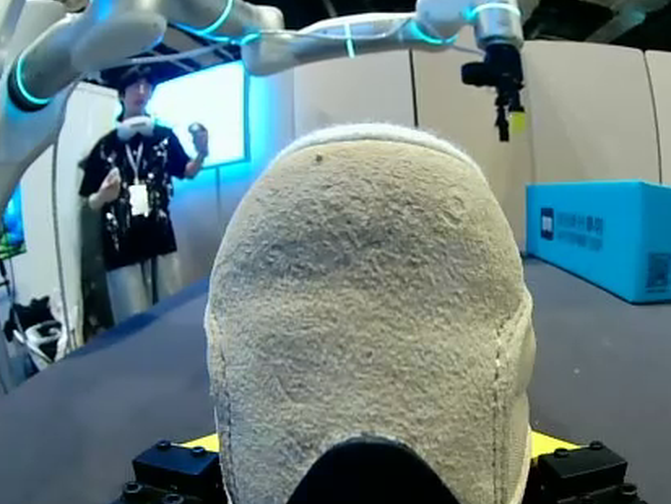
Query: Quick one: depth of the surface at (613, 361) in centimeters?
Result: 17.4
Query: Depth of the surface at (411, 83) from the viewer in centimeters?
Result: 152.1
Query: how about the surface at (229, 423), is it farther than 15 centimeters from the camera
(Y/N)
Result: N
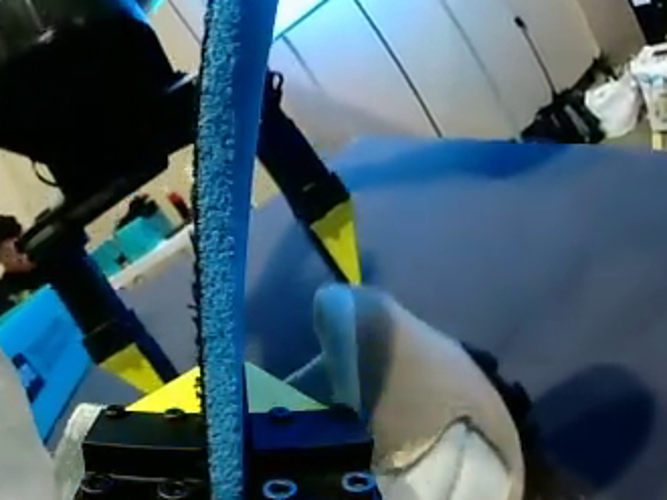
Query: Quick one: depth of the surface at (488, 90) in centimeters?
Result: 217.4
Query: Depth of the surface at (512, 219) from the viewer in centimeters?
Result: 32.3
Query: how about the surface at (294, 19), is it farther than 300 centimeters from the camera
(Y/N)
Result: N
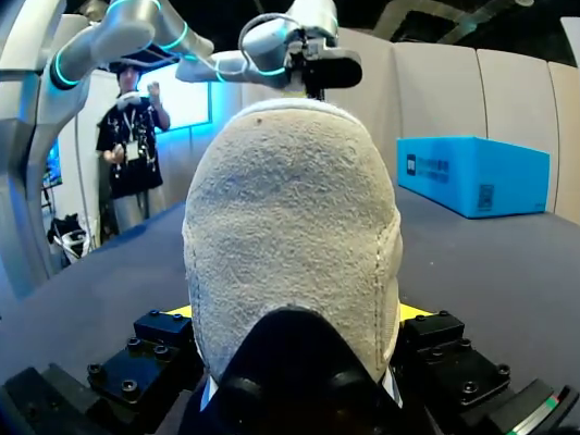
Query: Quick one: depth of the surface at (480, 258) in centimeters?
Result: 18.7
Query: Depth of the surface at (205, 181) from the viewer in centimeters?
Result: 7.0
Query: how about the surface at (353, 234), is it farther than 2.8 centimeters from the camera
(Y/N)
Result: Y
